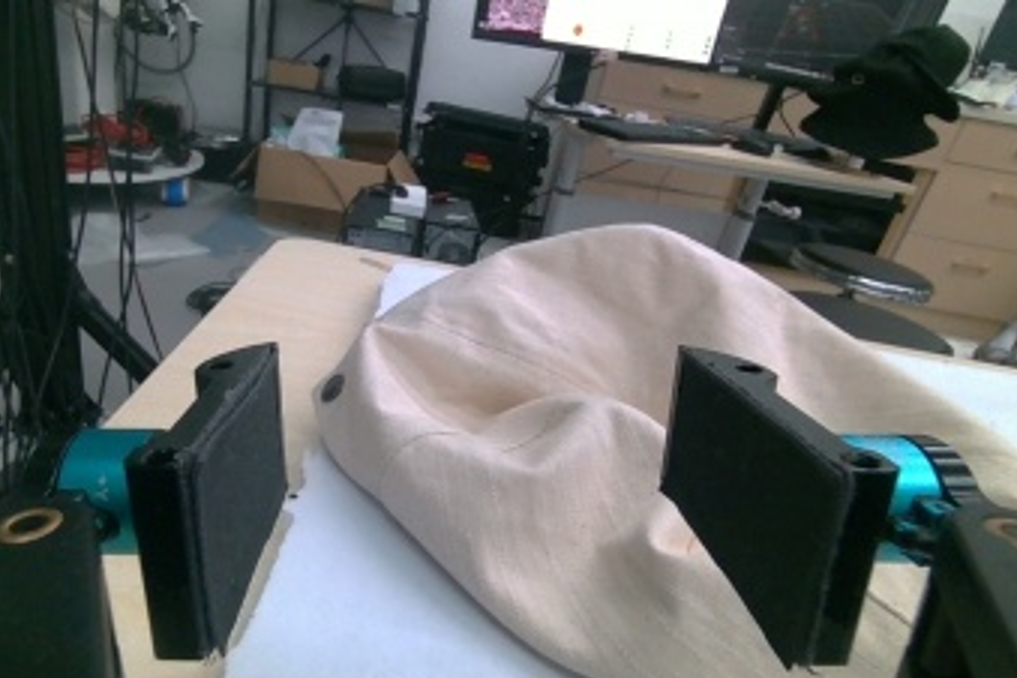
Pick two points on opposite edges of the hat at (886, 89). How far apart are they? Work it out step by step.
True span: about 25.5 cm
Edges: (867, 53), (919, 152)
Span in the image = sqrt((919 - 867)^2 + (152 - 53)^2) = 112 px
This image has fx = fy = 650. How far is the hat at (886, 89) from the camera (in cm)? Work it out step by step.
Distance = focal length * true span / span in the image = 650 * 25.5 / 112 = 148.0 cm
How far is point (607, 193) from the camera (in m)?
2.627
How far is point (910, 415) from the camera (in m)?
0.231
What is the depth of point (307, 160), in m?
2.473
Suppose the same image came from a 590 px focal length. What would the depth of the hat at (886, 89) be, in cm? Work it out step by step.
Distance = focal length * true span / span in the image = 590 * 25.5 / 112 = 134.3 cm
